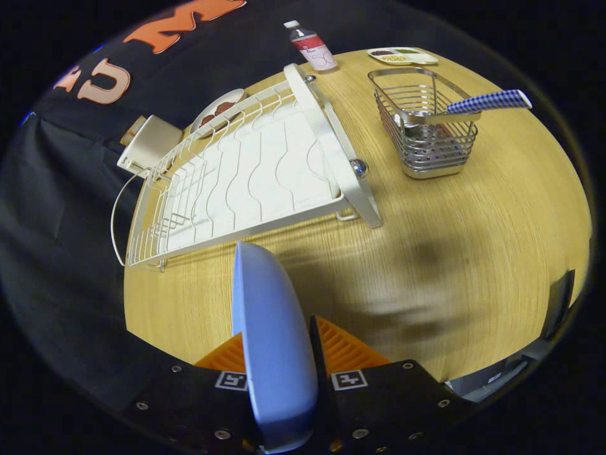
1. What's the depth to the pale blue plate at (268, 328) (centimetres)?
Its depth is about 8.0cm.
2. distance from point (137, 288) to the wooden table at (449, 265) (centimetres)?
That's roughly 60.6cm.
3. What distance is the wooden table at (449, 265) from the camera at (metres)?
Roughly 0.142m from the viewpoint.
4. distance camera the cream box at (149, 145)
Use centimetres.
It's 40.4cm away.
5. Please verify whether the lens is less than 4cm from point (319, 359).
No
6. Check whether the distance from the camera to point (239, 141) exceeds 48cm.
No
